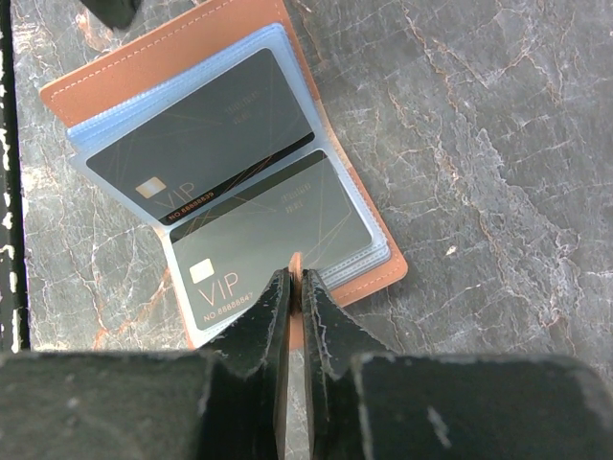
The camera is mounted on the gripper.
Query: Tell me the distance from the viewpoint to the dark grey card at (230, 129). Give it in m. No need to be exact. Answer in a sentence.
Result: The dark grey card at (230, 129) sits 0.17m from the camera.
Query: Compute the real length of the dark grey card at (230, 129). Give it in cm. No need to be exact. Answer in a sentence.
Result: Measured along its longest side, the dark grey card at (230, 129) is about 8cm.
